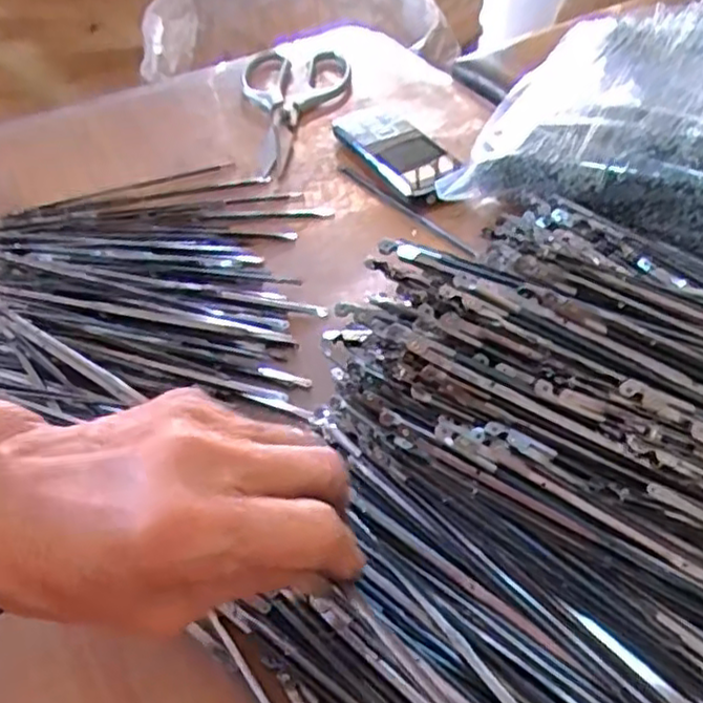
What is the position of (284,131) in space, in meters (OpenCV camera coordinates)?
(-0.054, -0.177, 0.585)

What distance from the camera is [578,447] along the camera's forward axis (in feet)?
0.890

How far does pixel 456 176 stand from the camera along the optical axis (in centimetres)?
46.2

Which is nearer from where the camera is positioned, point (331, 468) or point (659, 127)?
point (331, 468)

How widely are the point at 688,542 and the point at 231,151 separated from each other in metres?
0.431

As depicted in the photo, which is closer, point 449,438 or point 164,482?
point 164,482

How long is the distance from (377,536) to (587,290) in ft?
0.439

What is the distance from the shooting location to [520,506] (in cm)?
27.8

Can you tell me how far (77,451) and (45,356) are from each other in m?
0.189

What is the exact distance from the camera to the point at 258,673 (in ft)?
0.932

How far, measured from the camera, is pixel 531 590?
274 millimetres

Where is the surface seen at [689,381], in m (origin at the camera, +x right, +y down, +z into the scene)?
(0.130, 0.011, 0.278)

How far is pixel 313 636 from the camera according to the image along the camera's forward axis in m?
0.289

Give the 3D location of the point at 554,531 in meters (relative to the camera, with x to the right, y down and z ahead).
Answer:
(0.076, 0.068, 0.273)

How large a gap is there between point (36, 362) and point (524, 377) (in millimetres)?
272

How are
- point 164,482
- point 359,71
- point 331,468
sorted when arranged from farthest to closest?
point 359,71 → point 331,468 → point 164,482

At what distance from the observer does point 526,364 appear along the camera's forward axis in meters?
0.281

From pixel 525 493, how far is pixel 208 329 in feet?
0.721

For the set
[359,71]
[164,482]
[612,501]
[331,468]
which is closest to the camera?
[164,482]

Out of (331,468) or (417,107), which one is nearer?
(331,468)

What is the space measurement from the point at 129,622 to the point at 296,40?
0.612 meters

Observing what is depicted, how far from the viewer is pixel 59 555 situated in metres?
0.216

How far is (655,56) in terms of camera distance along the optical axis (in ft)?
1.645
